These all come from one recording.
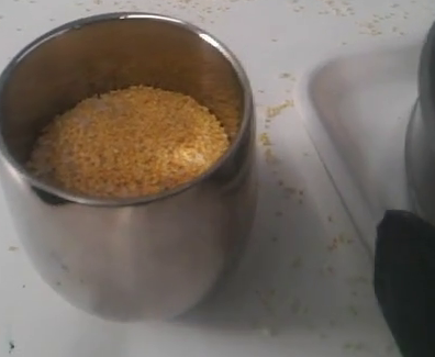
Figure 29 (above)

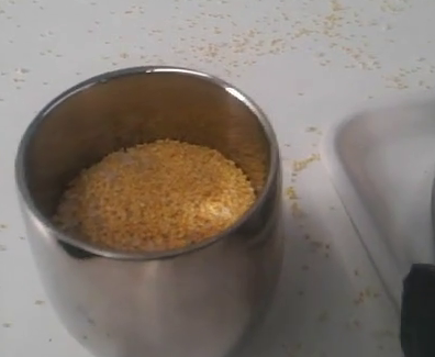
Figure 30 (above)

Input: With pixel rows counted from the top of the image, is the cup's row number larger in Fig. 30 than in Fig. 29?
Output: yes
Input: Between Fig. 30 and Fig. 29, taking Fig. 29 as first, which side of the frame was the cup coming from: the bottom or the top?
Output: the top
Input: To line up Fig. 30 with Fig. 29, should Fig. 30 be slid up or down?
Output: up
